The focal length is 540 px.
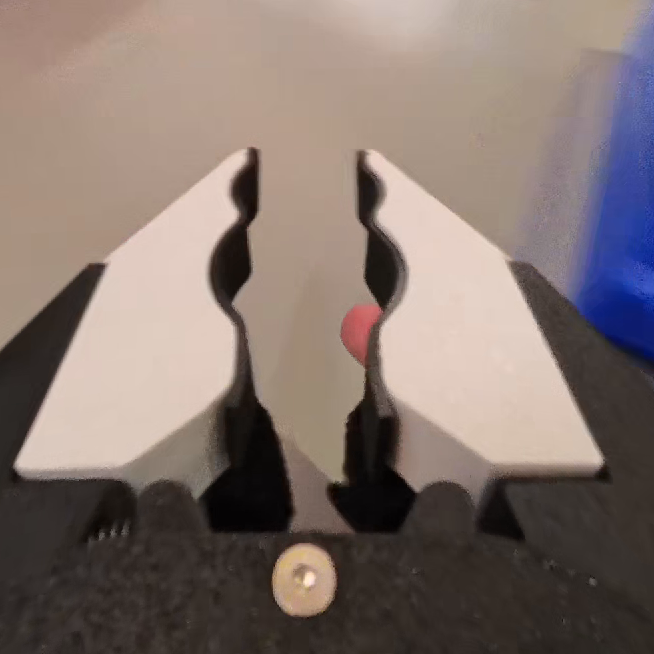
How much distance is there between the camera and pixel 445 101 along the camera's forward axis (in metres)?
0.30

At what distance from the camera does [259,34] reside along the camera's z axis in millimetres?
304

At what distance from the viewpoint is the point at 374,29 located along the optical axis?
12.89 inches

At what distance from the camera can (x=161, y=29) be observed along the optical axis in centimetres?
29.1

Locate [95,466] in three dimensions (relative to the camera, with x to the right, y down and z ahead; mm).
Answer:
(-27, 15, 67)

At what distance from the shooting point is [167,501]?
6.4 centimetres

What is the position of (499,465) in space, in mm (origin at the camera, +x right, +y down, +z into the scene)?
(20, 15, 68)

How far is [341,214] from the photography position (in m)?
0.24

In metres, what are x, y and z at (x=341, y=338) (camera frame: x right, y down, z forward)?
(0.005, 0.002, 0.215)

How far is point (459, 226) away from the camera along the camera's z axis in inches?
4.01

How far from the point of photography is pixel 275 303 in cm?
21.8

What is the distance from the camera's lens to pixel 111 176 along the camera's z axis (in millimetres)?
233
